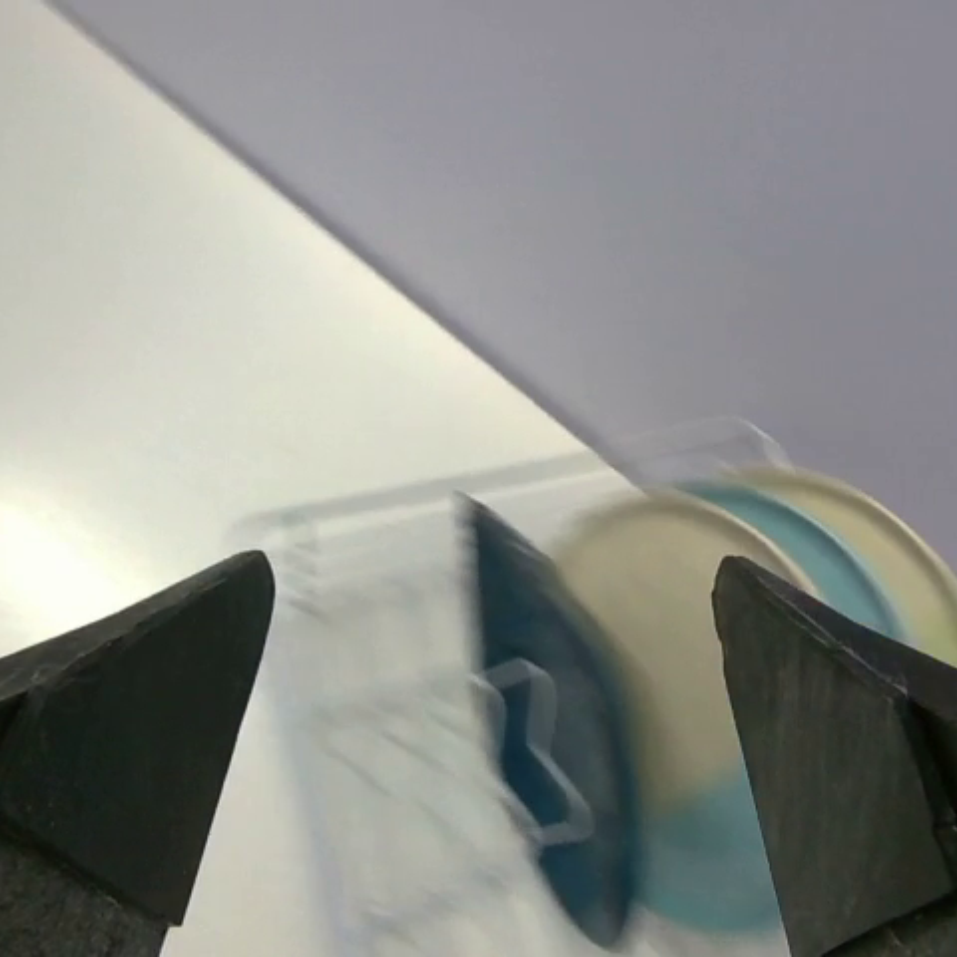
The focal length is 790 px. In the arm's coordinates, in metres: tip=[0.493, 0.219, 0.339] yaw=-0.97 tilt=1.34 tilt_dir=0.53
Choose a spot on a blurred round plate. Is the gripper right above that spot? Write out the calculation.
Blurred round plate: at (682, 599)
Going straight down, the gripper lands at: (337, 756)
Error right in the image ~ 0.143 m
Error up in the image ~ 0.062 m
Image right, in the arm's axes = (cos(yaw), sin(yaw)) = (cos(-0.97), sin(-0.97)) = (0.565, -0.825)
Image up, in the arm's axes = (-sin(yaw), cos(yaw)) = (0.825, 0.565)
Move = error right * image right + error up * image up = 0.143 * (0.565, -0.825) + 0.062 * (0.825, 0.565) = (0.132, -0.083) m
Target = tip + move = (0.493, 0.219) + (0.132, -0.083) = (0.625, 0.136) m
Length of the move = sqrt(0.132**2 + (-0.083)**2) = 0.156 m
Lined up (within 0.02 m)? 0.156 >= 0.02, so no
